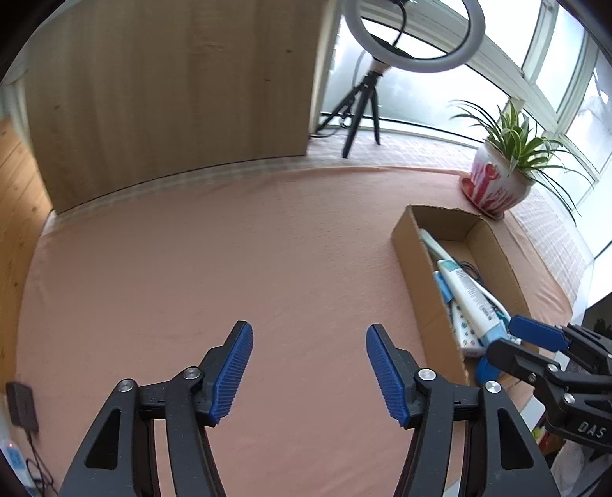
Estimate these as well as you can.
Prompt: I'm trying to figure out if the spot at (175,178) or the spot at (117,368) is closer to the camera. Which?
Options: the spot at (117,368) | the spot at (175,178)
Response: the spot at (117,368)

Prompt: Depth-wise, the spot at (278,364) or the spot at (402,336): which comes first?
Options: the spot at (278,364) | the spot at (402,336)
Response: the spot at (278,364)

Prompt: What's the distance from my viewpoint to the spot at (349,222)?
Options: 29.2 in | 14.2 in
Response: 14.2 in

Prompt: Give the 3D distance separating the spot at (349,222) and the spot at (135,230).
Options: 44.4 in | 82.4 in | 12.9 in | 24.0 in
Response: 12.9 in

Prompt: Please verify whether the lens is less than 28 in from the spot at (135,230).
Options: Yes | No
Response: Yes

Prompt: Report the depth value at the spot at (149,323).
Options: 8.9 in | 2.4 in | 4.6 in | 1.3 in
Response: 8.9 in

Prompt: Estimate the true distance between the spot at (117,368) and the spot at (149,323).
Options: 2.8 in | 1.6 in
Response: 2.8 in

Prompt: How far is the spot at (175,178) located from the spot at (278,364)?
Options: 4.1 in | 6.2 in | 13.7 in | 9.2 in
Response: 13.7 in

